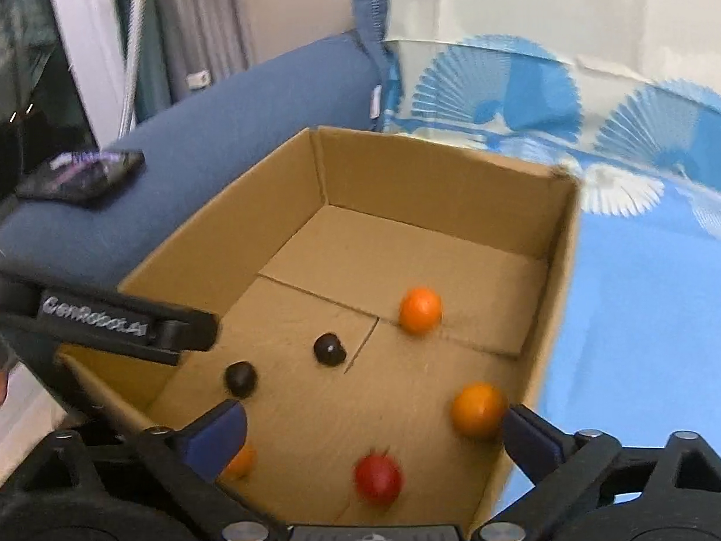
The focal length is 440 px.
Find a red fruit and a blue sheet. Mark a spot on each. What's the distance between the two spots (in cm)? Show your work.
Red fruit: at (377, 475), depth ≈ 25.7 cm
Blue sheet: at (672, 338), depth ≈ 36.3 cm
Difference in the image plane ≈ 30.3 cm
Depth difference = 36.3 - 25.7 = 10.6 cm
Distance = √(difference in the image plane² + depth difference²) = √(30.3² + 10.6²) = 32.1 cm
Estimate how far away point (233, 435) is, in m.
0.120
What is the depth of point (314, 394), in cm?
33.3
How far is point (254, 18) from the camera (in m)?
0.902
